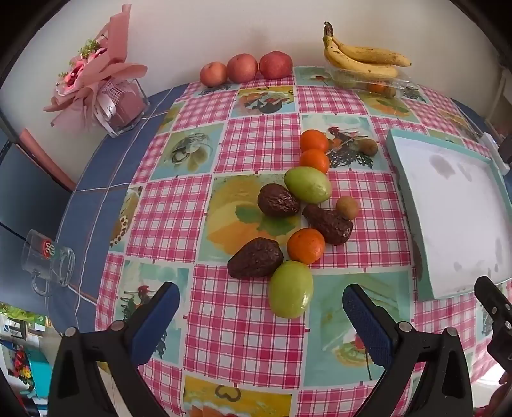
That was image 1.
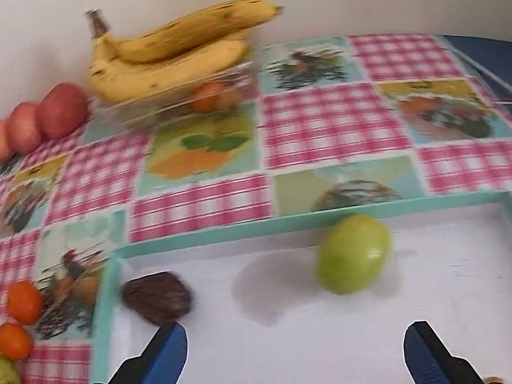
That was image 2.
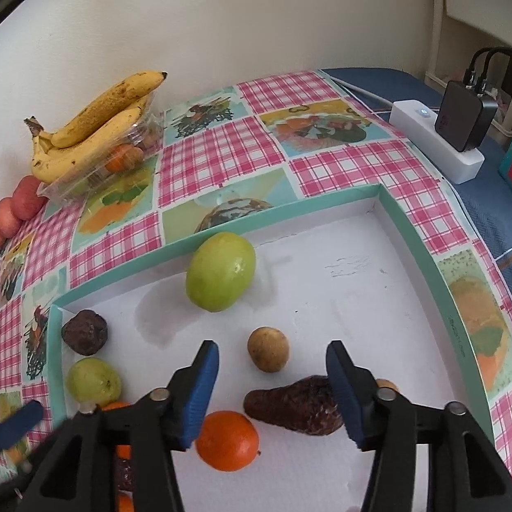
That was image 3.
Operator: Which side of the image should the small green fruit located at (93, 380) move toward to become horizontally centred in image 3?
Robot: right
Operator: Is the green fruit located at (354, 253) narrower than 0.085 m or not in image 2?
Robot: yes
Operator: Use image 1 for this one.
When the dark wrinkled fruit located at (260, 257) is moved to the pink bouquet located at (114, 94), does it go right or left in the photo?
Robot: left
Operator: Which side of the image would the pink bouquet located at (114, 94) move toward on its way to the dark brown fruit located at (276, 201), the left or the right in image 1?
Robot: right
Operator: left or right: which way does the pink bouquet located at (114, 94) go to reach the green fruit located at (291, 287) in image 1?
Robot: right
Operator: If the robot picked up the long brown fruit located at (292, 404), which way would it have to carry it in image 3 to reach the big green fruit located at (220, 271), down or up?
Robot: up
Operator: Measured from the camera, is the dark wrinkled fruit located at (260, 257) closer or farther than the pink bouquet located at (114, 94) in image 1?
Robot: closer
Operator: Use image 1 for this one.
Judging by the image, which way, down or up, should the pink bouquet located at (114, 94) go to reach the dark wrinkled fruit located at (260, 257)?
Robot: down
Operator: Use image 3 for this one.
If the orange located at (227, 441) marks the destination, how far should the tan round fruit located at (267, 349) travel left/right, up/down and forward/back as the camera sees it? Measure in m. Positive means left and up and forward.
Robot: 0.021, -0.044, -0.027
